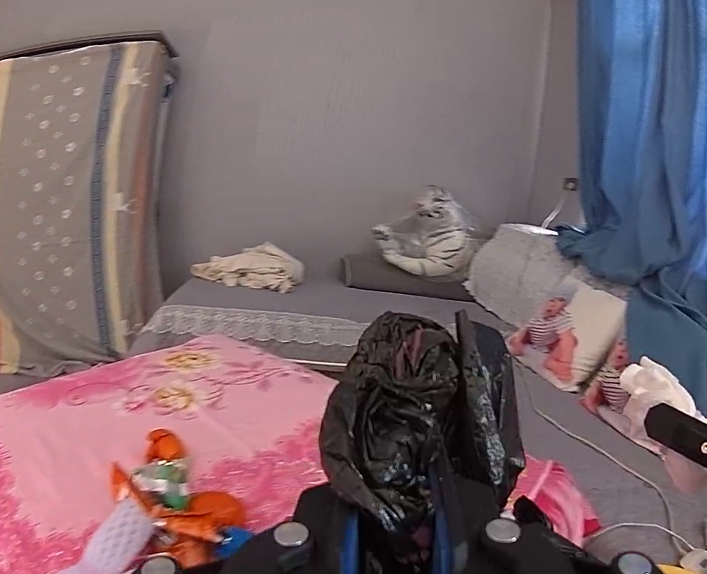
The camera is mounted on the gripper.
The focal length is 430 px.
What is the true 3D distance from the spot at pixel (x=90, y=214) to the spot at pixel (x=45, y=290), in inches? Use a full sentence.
The distance of the spot at pixel (x=90, y=214) from the spot at pixel (x=45, y=290) is about 17.7 in.
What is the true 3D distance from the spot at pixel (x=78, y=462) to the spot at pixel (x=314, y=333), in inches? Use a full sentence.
The distance of the spot at pixel (x=78, y=462) from the spot at pixel (x=314, y=333) is about 46.3 in.
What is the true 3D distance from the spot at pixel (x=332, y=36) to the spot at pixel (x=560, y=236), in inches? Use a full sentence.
The distance of the spot at pixel (x=332, y=36) from the spot at pixel (x=560, y=236) is about 67.2 in.
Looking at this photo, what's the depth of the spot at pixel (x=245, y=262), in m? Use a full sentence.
The spot at pixel (x=245, y=262) sits 1.994 m from the camera.
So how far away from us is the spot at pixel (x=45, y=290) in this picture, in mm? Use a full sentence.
Seen from the camera, the spot at pixel (x=45, y=290) lies at a depth of 1764 mm.
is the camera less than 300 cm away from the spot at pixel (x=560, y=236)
Yes.
